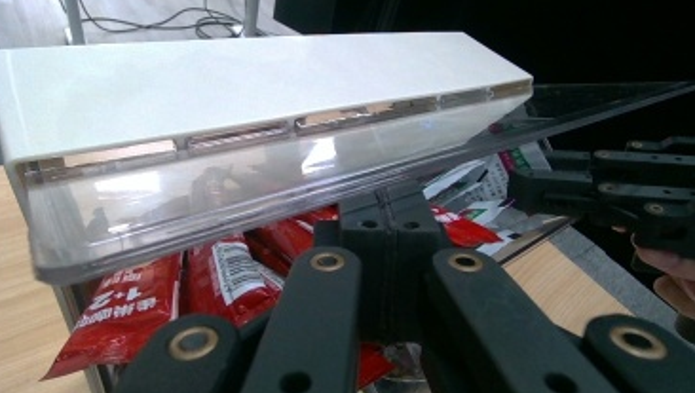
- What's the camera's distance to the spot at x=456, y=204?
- About 22.8cm from the camera.
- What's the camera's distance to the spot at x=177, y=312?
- About 10.7cm from the camera.
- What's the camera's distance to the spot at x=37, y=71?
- About 14.2cm from the camera.
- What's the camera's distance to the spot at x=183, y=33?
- About 197.8cm from the camera.
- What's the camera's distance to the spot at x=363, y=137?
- About 16.2cm from the camera.
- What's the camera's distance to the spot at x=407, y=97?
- About 20.4cm from the camera.
